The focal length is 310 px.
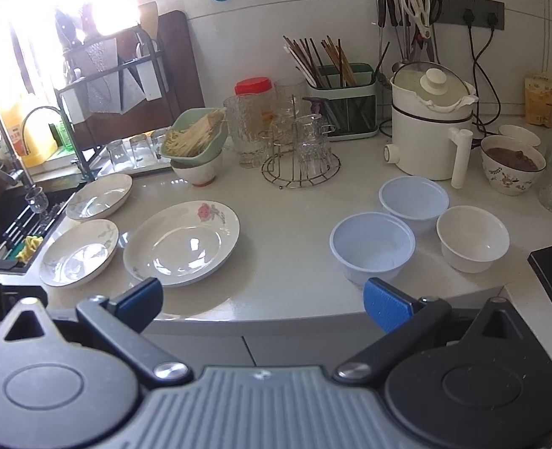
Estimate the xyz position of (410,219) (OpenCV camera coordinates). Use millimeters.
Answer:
(196, -5, 426)

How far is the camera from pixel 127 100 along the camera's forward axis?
2.083 ft

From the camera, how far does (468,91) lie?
1.622 ft

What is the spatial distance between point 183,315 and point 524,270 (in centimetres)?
50.4

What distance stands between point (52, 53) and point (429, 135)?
44.96 inches

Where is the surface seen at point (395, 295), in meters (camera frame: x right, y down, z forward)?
(0.044, 0.026, 0.107)

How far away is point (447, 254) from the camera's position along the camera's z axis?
0.380m

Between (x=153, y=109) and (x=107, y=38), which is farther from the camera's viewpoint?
(x=153, y=109)

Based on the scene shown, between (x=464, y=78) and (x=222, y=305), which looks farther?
(x=464, y=78)

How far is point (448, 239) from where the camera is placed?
415 millimetres

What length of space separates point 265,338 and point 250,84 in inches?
21.67

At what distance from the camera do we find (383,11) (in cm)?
56.4

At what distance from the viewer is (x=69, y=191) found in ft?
2.580

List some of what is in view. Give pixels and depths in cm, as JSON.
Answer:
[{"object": "leaf plate", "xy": [79, 258], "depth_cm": 52.0}, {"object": "large rose plate", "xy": [183, 242], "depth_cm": 51.6}, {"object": "white bowl", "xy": [473, 238], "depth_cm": 41.3}]

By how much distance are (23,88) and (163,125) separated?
655 mm

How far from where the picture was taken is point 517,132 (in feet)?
1.835

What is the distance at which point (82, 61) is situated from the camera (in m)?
0.542

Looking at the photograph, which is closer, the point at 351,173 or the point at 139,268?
the point at 139,268
